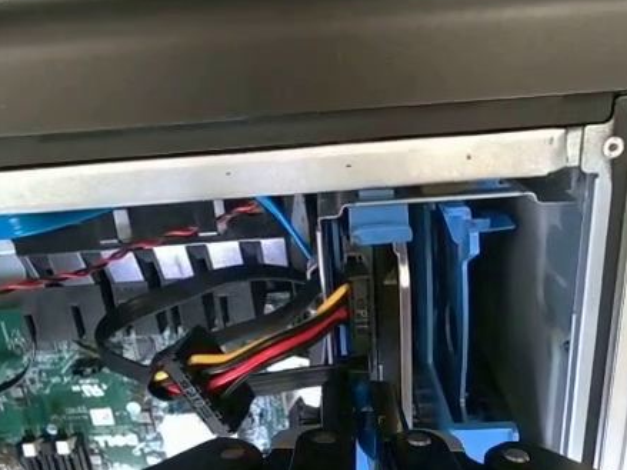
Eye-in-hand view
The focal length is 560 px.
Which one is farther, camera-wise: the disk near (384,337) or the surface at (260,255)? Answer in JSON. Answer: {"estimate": "surface at (260,255)"}
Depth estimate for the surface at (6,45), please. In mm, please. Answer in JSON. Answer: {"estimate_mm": 126}
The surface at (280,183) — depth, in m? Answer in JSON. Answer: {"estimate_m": 0.135}
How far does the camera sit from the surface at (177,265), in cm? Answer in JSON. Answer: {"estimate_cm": 22.2}
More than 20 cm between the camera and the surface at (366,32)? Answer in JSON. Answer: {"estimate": false}
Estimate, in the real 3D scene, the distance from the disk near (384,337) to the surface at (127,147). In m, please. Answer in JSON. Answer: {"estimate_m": 0.091}
